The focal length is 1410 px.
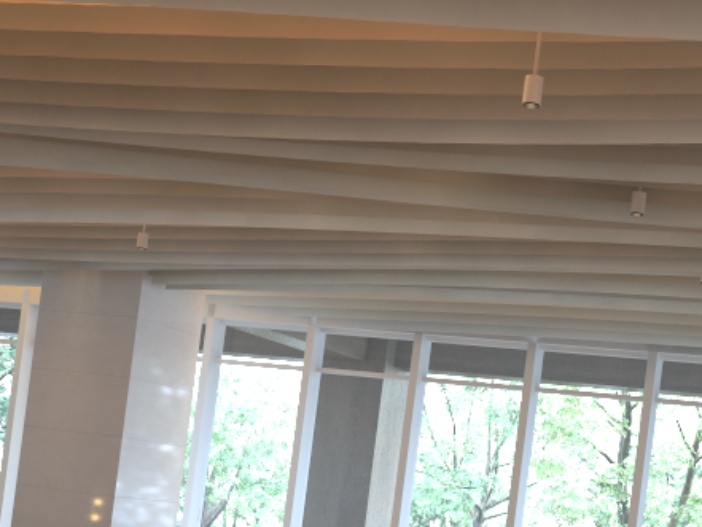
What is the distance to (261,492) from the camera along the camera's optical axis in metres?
16.9

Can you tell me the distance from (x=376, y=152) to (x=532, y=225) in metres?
1.91

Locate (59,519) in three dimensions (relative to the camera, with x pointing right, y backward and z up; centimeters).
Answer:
(-306, -1488, -269)

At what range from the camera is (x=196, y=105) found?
814 centimetres

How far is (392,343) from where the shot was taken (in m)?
16.6

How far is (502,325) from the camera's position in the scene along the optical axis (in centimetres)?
1539

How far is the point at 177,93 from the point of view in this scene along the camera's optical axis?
8.20m

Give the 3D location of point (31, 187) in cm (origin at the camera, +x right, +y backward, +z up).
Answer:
(-255, -1177, 58)

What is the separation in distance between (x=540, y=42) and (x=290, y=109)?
1.64 meters

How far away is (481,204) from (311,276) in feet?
14.8

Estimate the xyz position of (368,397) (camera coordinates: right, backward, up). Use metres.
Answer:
(0.20, -16.60, -1.56)

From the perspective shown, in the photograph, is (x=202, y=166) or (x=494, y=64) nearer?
(x=494, y=64)

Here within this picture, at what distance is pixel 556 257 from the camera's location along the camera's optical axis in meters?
10.9

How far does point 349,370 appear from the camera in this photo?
1669cm

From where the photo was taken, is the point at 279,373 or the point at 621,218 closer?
the point at 621,218

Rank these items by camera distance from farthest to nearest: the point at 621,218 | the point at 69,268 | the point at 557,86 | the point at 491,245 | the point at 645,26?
the point at 69,268, the point at 491,245, the point at 621,218, the point at 557,86, the point at 645,26

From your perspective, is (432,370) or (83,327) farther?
(432,370)

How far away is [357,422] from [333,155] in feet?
27.8

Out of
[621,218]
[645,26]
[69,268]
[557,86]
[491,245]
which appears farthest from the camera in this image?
[69,268]

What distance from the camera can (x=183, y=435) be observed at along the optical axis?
51.9 ft

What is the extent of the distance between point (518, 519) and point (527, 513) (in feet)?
0.49

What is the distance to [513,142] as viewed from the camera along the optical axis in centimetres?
750

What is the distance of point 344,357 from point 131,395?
9.71 ft
